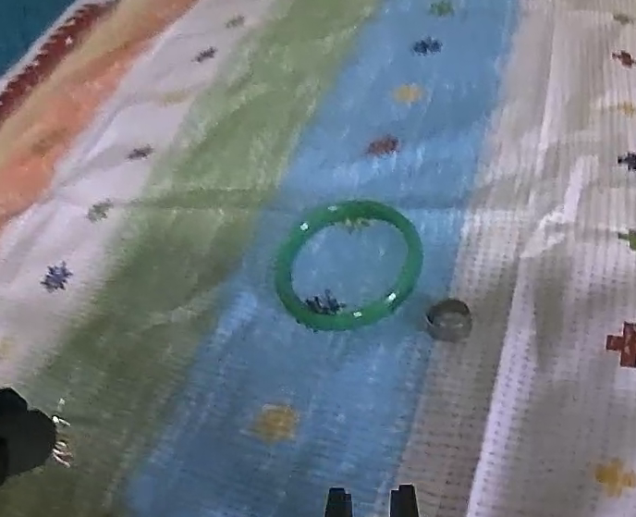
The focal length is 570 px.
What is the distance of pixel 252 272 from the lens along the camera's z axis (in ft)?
0.978

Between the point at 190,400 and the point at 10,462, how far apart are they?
0.122 meters

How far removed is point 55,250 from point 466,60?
30.6 centimetres

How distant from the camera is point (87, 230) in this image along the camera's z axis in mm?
367

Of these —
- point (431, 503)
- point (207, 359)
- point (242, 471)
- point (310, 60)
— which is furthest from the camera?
point (310, 60)

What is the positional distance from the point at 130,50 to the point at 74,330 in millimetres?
354

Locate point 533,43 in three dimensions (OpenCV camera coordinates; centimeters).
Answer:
(14.6, -15.9, 36.6)

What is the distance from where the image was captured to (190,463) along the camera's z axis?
235 mm

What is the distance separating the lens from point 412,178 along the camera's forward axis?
307 mm

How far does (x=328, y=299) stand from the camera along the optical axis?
27.2cm

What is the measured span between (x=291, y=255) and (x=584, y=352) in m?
0.153

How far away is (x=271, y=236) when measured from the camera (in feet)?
1.022

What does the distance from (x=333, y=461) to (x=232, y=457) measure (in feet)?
0.151

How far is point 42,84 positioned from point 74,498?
51.8 centimetres

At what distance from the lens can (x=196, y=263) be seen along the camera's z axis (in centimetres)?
31.6

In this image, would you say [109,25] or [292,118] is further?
[109,25]

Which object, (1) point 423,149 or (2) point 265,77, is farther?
(2) point 265,77

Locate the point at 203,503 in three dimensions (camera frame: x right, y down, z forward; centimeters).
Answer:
(-5.0, 10.1, 22.0)

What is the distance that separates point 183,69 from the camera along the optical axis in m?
0.471

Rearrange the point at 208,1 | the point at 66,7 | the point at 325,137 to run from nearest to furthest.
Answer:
1. the point at 325,137
2. the point at 208,1
3. the point at 66,7

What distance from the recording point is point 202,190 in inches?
14.06

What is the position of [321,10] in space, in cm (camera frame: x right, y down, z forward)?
(-0.2, -22.2, 47.3)

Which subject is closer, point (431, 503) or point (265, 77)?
point (431, 503)
